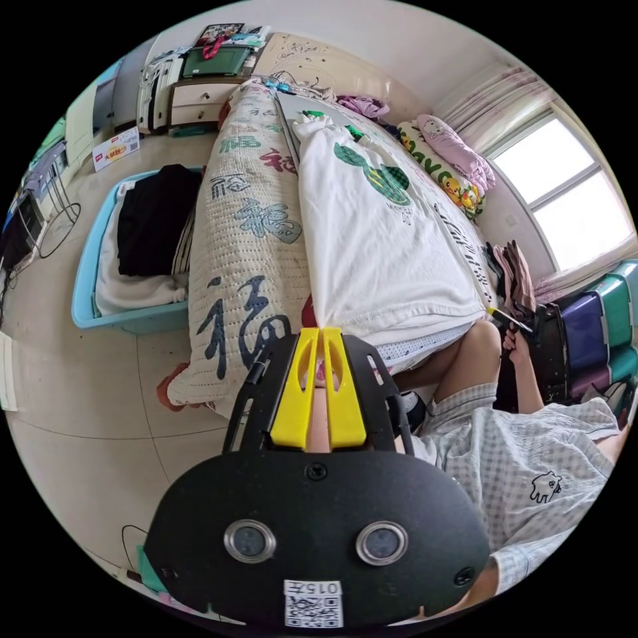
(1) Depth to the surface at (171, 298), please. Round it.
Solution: The surface at (171, 298) sits about 33 centimeters away.
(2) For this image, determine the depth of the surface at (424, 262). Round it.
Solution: Depth: 36 centimeters.
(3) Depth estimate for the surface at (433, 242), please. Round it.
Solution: It's 42 centimeters away.
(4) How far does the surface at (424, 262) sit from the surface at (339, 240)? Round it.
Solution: That's roughly 22 centimeters.
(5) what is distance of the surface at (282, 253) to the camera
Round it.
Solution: Roughly 23 centimeters from the viewpoint.
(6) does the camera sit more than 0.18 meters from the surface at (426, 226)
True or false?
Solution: True.
